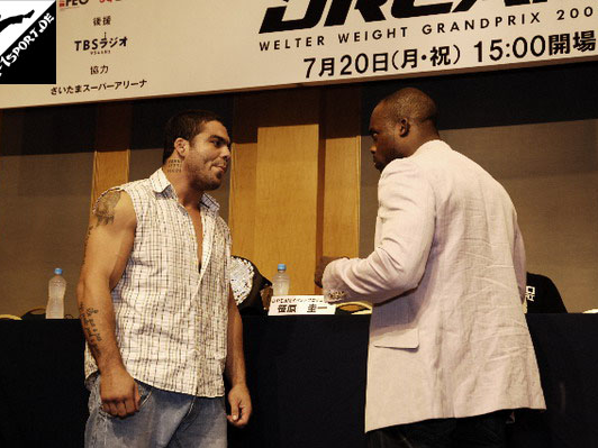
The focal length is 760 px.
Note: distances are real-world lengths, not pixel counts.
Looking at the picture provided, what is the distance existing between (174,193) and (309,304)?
79 cm

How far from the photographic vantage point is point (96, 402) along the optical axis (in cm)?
205

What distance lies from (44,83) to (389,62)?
2071mm

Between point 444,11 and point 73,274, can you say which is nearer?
point 444,11

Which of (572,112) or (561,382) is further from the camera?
(572,112)

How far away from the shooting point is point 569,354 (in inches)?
84.4

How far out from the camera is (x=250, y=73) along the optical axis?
4.00 meters

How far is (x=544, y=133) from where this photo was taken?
4034 mm

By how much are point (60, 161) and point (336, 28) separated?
2.17 m

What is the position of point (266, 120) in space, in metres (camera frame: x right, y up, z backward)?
(-0.19, 0.61, -4.46)

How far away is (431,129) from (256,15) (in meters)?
2.15

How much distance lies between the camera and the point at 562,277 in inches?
152

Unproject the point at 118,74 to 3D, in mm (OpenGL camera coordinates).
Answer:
(-1015, 841, -4276)

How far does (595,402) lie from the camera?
2.10 meters

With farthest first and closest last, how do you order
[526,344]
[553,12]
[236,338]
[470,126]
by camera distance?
[470,126]
[553,12]
[236,338]
[526,344]

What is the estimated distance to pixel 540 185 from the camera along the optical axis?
401cm

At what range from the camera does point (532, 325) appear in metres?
2.19

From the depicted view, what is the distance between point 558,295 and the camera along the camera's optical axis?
3.32 metres

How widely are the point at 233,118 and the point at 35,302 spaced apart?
5.67 ft

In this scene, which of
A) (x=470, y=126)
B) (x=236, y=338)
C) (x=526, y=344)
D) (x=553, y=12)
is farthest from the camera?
(x=470, y=126)

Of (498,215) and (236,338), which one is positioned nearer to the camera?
(498,215)

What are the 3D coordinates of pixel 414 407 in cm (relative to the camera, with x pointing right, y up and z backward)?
(27, -43, -178)

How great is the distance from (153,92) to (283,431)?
2.40 meters
